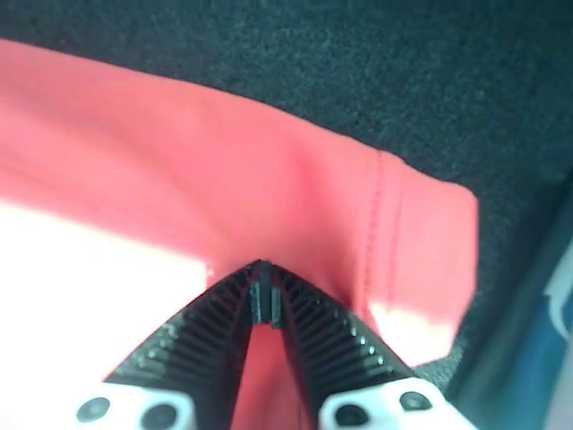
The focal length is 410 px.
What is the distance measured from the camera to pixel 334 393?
8.1 centimetres

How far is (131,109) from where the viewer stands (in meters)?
0.13

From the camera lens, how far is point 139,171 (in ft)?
0.42

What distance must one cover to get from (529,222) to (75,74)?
6.19 inches

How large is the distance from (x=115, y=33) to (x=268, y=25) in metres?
0.05

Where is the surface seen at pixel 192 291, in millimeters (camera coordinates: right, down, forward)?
(-29, 27, 131)

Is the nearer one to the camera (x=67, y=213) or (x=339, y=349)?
(x=339, y=349)

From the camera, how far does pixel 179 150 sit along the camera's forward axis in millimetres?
128

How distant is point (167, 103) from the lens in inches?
5.03

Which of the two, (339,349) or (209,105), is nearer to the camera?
(339,349)

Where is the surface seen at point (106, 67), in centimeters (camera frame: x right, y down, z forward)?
(-5.4, -4.4, 12.7)

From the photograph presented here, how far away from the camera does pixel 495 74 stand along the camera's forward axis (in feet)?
0.45

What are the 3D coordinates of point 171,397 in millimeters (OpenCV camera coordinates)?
(-20, 35, 75)

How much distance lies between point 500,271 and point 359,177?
0.193 feet

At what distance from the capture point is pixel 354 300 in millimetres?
131

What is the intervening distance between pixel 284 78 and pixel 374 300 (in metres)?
0.08

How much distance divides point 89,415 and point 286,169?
0.277 ft

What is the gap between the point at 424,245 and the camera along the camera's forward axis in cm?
13.4

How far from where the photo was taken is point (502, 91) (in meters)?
0.14

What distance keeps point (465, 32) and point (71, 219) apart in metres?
0.14
